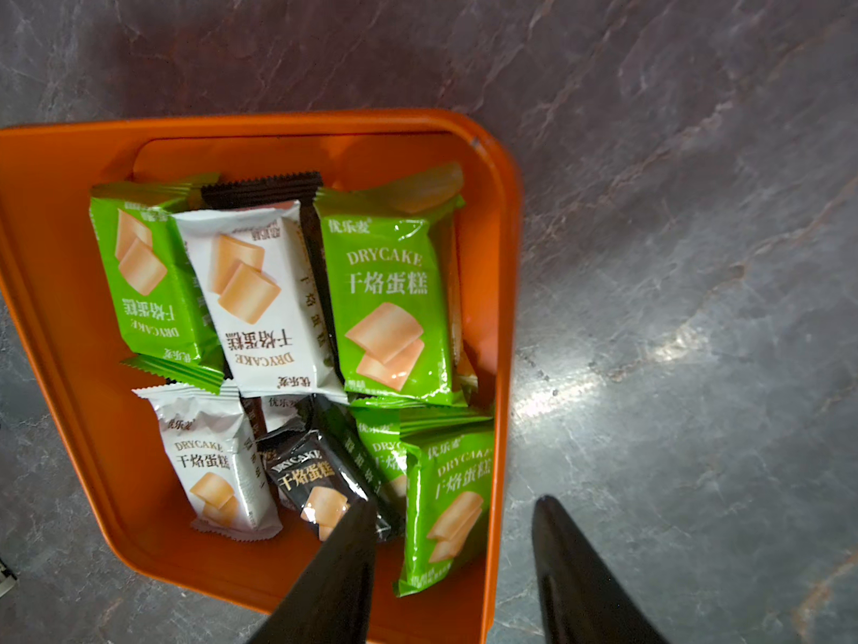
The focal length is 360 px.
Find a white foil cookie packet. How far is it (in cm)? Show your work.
Location: (204, 421)
Edge pixels: (183, 384), (239, 540)
Size in the image = √((239 - 183)² + (540 - 384)²) = 166 px
True size ≈ 8.3 cm
Depth = focal length × true size / size in the image = 360 × 8.3 / 166 = 18.0 cm
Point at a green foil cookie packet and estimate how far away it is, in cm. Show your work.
Location: (390, 251)
Edge pixels: (388, 184), (391, 396)
Size in the image = √((391 - 388)² + (396 - 184)²) = 212 px
True size ≈ 7.5 cm
Depth = focal length × true size / size in the image = 360 × 7.5 / 212 = 12.7 cm
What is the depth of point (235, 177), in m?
0.160
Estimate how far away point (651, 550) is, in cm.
17.6
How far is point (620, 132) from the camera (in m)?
0.124
